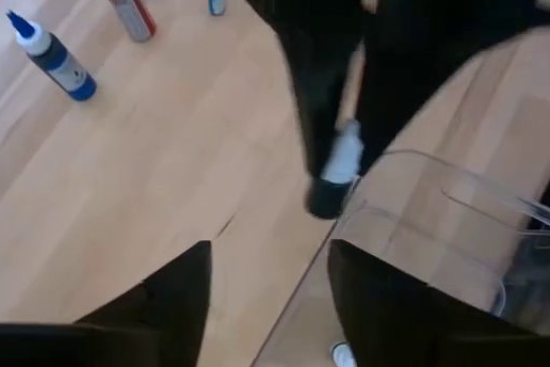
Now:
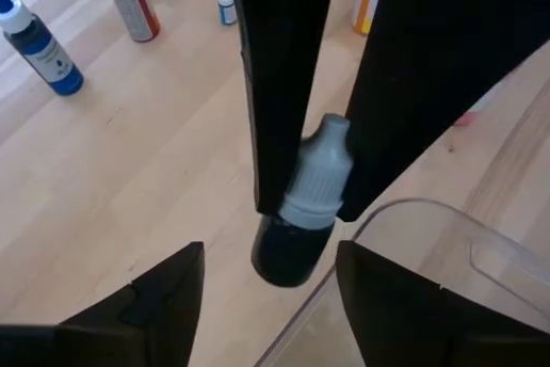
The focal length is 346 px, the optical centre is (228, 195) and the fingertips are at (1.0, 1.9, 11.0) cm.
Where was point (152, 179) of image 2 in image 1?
[176, 164]
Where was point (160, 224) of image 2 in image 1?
[190, 201]
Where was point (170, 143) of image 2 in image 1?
[184, 130]
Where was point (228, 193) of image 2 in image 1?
[243, 166]
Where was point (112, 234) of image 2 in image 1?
[150, 214]
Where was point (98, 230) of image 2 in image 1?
[138, 213]
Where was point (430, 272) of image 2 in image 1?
[417, 204]
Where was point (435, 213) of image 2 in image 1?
[414, 159]
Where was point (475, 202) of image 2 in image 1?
[445, 145]
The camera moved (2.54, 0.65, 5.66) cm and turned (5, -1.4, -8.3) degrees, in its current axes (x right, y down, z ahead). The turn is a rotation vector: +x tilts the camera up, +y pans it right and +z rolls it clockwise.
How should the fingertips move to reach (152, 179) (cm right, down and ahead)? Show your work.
In image 1: (176, 164)
Lens distortion: small
Corrected for the turn = (176, 164) rotated by (-5, 1.4, 8.3) degrees = (188, 188)
Disparity in x = 188 − 152 = 36 px
Pixels from centre = 188 − 228 = -40 px
Depth = (focal length × move right − pixels from centre × move ahead) / disparity = (346 × 2.54 − (-40) × 5.66) / 36 = (878.84 − (-226.4)) / 36 = 1105.24 / 36 = 30.7 cm
Right of the camera = (x − centre x) × depth / focal length = (152 − 228) × 30.7 / 346 = -6.7 cm
Down from the camera = (y − centre y) × depth / focal length = (179 − 195) × 30.7 / 346 = -1.4 cm
Offset = (right, down, depth) − fingertips = (-6.7, -1.4, 30.7) − (1.0, 1.9, 11.0) = (-7.7, -3.3, 19.7) cm
Is that point where the fingertips would close? no
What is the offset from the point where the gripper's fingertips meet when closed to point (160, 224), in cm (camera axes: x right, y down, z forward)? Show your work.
In image 1: (190, 201)
Lens distortion: small
Corrected for the turn = (190, 201) rotated by (-5, 1.4, 8.3) degrees = (196, 226)
Disparity in x = 196 − 160 = 36 px
Pixels from centre = 196 − 228 = -32 px
Depth = (focal length × move right − pixels from centre × move ahead) / disparity = (346 × 2.54 − (-32) × 5.66) / 36 = (878.84 − (-181.12)) / 36 = 1059.96 / 36 = 29.4 cm
Right of the camera = (x − centre x) × depth / focal length = (160 − 228) × 29.4 / 346 = -5.8 cm
Down from the camera = (y − centre y) × depth / focal length = (224 − 195) × 29.4 / 346 = 2.5 cm
Offset = (right, down, depth) − fingertips = (-5.8, 2.5, 29.4) − (1.0, 1.9, 11.0) = (-6.8, 0.6, 18.4) cm
Is that point where the fingertips would close? no
